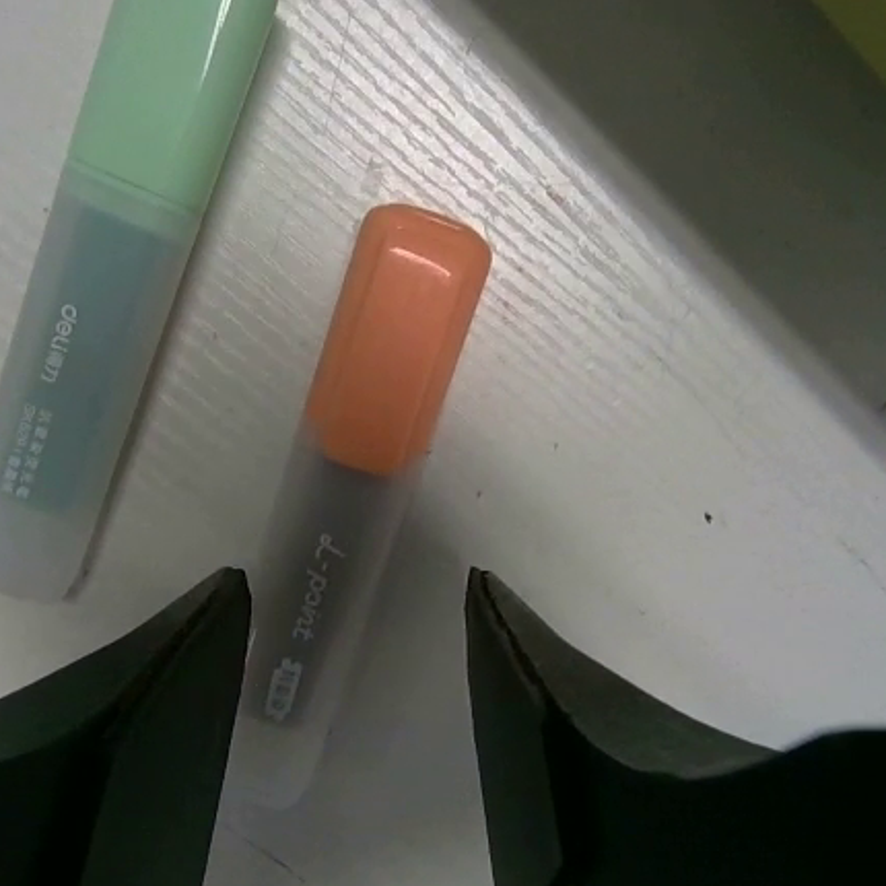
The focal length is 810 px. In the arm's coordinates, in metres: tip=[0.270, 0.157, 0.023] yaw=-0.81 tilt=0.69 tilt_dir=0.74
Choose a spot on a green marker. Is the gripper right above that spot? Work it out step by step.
Green marker: at (176, 60)
Spot straight below the gripper: (356, 584)
Offset right in the picture ≈ -0.028 m
Offset up in the picture ≈ 0.088 m
Picture right, in the arm's axes = (cos(yaw), sin(yaw)) = (cos(-0.81), sin(-0.81)) = (0.689, -0.724)
Picture up, in the arm's axes = (-sin(yaw), cos(yaw)) = (0.724, 0.689)
Move = offset right · picture right + offset up · picture up = -0.028 · (0.689, -0.724) + 0.088 · (0.724, 0.689) = (0.044, 0.081) m
Goal = tip + move = (0.270, 0.157) + (0.044, 0.081) = (0.314, 0.238) m
Length of the move = √(0.044² + 0.081²) = 0.092 m
Lined up (within 0.02 m)? 0.092 ≥ 0.02, so no
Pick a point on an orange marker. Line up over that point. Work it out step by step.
Orange marker: at (419, 266)
Spot straight below the gripper: (356, 584)
Offset right in the picture ≈ 0.011 m
Offset up in the picture ≈ 0.058 m
Picture right, in the arm's axes = (cos(yaw), sin(yaw)) = (cos(-0.81), sin(-0.81)) = (0.689, -0.724)
Picture up, in the arm's axes = (-sin(yaw), cos(yaw)) = (0.724, 0.689)
Move = offset right · picture right + offset up · picture up = 0.011 · (0.689, -0.724) + 0.058 · (0.724, 0.689) = (0.050, 0.032) m
Goal = tip + move = (0.270, 0.157) + (0.050, 0.032) = (0.320, 0.189) m
Length of the move = √(0.050² + 0.032²) = 0.059 m
Lined up before moving (within 0.02 m)? 0.059 ≥ 0.02, so no
